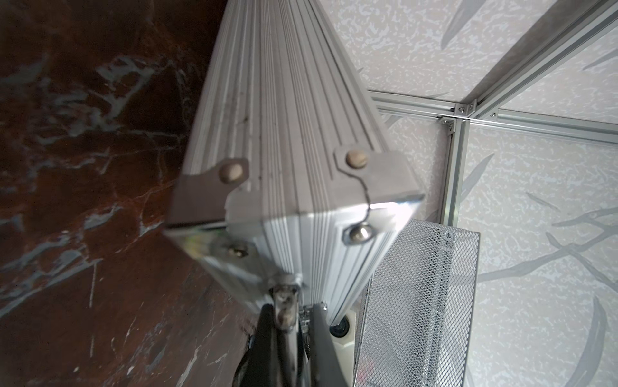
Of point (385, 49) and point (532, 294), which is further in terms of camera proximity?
point (532, 294)

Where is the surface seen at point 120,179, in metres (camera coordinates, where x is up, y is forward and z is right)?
(0.007, 0.114, -0.099)

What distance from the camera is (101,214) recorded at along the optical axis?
108 mm

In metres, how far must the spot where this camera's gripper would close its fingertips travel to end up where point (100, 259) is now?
0.11

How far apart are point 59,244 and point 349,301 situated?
128 millimetres

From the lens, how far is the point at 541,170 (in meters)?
0.50

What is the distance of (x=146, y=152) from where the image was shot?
0.13 m

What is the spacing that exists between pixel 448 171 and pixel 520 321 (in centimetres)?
33.8

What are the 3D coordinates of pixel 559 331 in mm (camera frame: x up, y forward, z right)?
(-275, 459, 536)

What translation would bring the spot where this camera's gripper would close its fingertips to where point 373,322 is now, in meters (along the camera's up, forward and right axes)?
(-0.232, 0.408, 0.153)

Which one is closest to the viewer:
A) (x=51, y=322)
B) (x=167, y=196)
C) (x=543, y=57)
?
(x=51, y=322)

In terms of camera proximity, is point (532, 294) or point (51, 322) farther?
point (532, 294)

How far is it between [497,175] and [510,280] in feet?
0.73

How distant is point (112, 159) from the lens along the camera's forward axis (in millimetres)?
108

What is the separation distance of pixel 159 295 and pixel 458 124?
24.11 inches

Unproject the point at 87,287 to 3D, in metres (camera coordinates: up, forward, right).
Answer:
(-0.044, 0.107, -0.109)

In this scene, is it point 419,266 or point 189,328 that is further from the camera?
point 419,266

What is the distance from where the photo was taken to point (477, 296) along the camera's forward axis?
1.602ft

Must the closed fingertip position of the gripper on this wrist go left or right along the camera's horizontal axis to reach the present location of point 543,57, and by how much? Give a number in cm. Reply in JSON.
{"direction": "right", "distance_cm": 34.9}

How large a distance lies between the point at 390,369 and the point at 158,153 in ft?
1.93

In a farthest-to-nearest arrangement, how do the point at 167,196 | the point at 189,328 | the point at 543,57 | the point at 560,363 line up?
1. the point at 560,363
2. the point at 543,57
3. the point at 189,328
4. the point at 167,196

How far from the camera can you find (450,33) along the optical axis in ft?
1.16

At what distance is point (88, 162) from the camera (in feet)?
0.32

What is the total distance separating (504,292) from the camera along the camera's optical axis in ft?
1.58

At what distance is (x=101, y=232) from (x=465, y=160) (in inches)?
25.29

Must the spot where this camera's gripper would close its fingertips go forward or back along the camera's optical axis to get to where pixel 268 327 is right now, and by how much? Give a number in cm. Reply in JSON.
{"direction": "back", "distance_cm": 2.9}

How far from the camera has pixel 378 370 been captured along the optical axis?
0.48 metres
